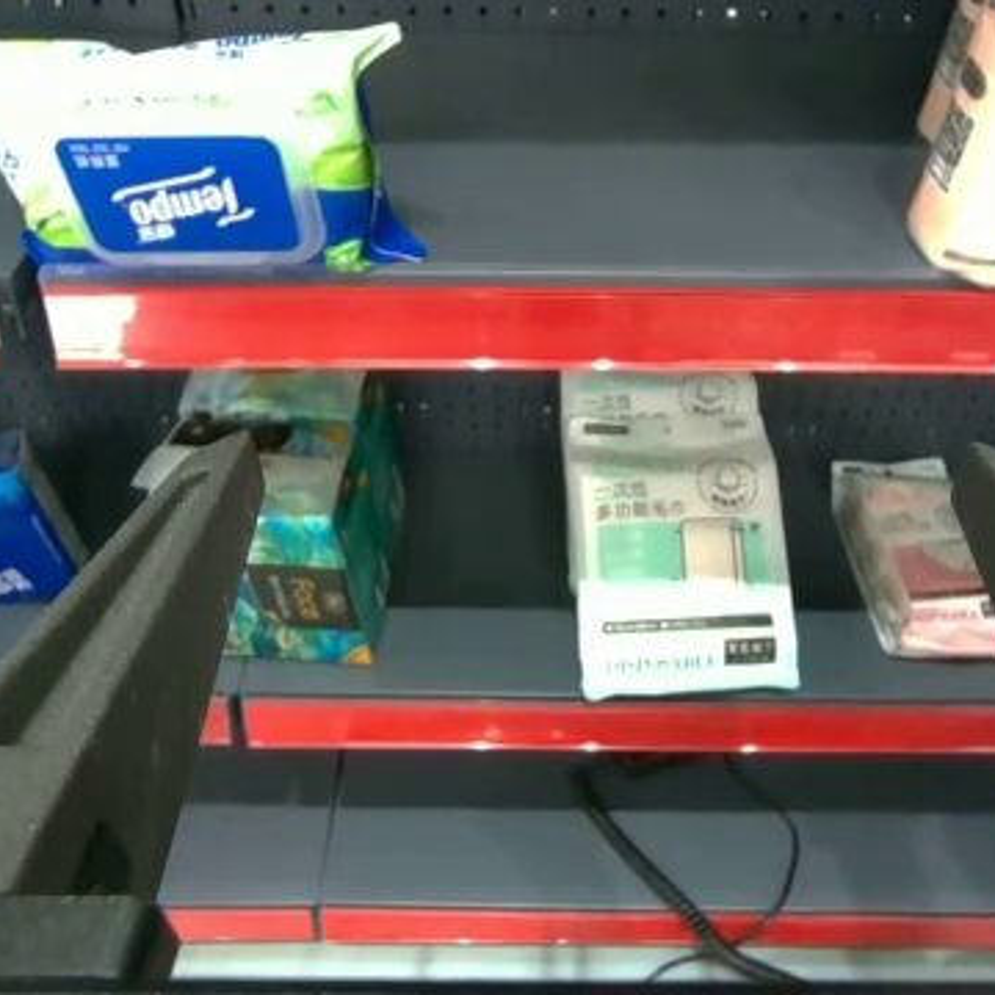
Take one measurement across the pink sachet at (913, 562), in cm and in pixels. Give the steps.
True span ~ 18.9 cm
Endpoints: (879, 465), (947, 656)
Apparent span = sqrt((947 - 879)**2 + (656 - 465)**2) = 203 px
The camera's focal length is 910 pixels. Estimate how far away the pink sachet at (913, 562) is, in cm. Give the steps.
Depth = focal length * true span / apparent span = 910 * 18.9 / 203 = 84.7 cm
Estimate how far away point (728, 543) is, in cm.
73.3
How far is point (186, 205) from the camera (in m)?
0.390
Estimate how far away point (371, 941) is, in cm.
99.8
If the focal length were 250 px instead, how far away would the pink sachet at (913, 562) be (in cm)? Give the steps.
Depth = focal length * true span / apparent span = 250 * 18.9 / 203 = 23.3 cm
